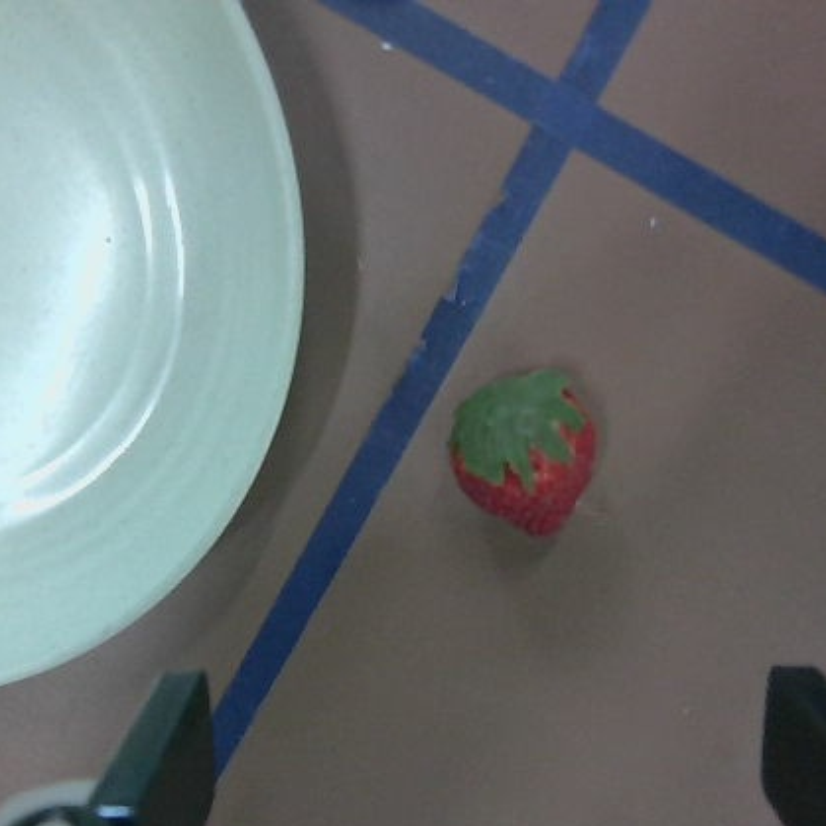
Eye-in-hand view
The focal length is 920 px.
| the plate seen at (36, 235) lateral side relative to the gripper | left |
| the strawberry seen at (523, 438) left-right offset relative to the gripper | right 9 mm |
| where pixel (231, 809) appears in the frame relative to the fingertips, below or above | below |
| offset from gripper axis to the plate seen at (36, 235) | left 96 mm; up 80 mm |
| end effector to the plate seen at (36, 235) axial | 58 mm |
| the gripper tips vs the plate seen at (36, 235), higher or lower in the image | lower |
